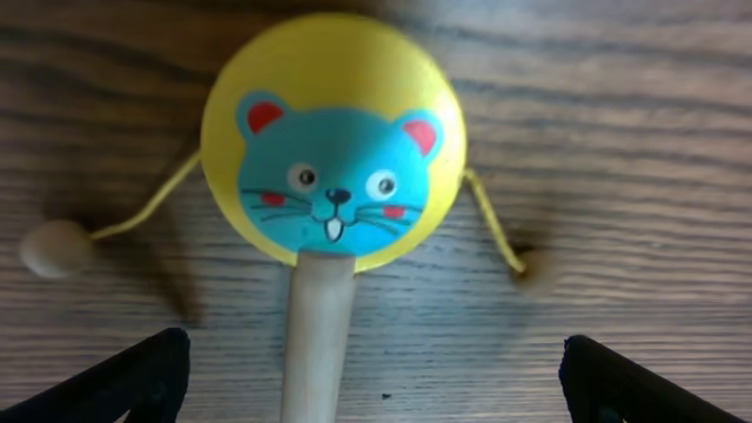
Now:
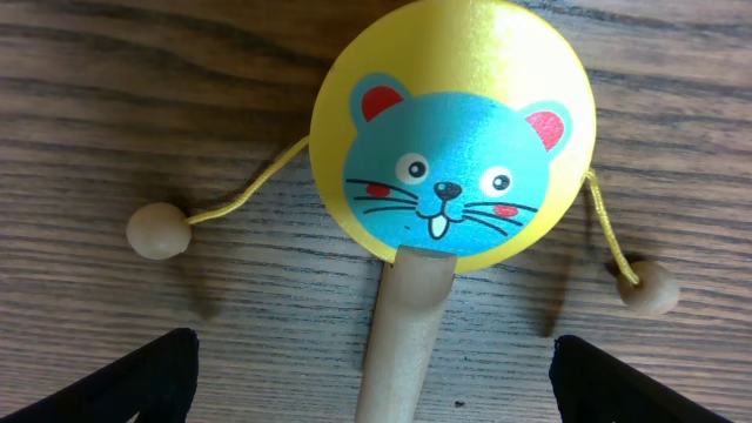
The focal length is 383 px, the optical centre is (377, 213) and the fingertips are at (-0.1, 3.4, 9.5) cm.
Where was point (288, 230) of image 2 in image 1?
[198, 241]
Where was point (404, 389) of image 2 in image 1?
[320, 386]
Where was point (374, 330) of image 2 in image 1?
[288, 332]
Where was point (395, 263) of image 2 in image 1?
[297, 266]
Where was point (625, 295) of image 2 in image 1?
[516, 282]
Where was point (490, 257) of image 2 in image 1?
[386, 256]
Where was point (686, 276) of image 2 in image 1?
[569, 262]
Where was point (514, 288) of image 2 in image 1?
[421, 282]
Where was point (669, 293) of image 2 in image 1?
[556, 278]
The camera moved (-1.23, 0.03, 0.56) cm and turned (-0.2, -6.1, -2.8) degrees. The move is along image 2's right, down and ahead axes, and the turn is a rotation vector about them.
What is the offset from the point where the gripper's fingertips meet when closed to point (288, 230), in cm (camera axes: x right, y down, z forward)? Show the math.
Same point in image 1: (198, 241)
Lens distortion: small
Corrected for the turn = (198, 241) rotated by (0.2, 6.1, 2.8) degrees = (244, 231)
Shift in x = 244 - 288 = -44 px
Pixels from centre = 244 - 377 = -133 px
Depth = (focal length × move right - pixels from centre × move ahead) / shift = (383 × (-1.23) - (-133) × 0.56) / (-44) = (-471.09 - (-74.48)) / (-44) = -396.61 / (-44) = 9.0 cm
Right of the camera = (x - centre x) × depth / focal length = (288 - 377) × 9.0 / 383 = -2.1 cm
Down from the camera = (y - centre y) × depth / focal length = (230 - 213) × 9.0 / 383 = 0.4 cm
Offset = (right, down, depth) - fingertips = (-2.1, 0.4, 9.0) - (-0.1, 3.4, 9.5) = (-2.0, -3.0, -0.5) cm
Between the fingers? no
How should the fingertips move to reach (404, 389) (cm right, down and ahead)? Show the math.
Same point in image 1: (320, 386)
Lens distortion: small
Corrected for the turn = (320, 386) rotated by (0.2, 6.1, 2.8) degrees = (353, 381)
Shift in x = 353 - 404 = -51 px
Pixels from centre = 353 - 377 = -24 px
Depth = (focal length × move right - pixels from centre × move ahead) / shift = (383 × (-1.23) - (-24) × 0.56) / (-51) = (-471.09 - (-13.44)) / (-51) = -457.65 / (-51) = 9.0 cm
Right of the camera = (x - centre x) × depth / focal length = (404 - 377) × 9.0 / 383 = 0.6 cm
Down from the camera = (y - centre y) × depth / focal length = (389 - 213) × 9.0 / 383 = 4.1 cm
Offset = (right, down, depth) - fingertips = (0.6, 4.1, 9.0) - (-0.1, 3.4, 9.5) = (0.7, 0.7, -0.5) cm
Between the fingers? yes
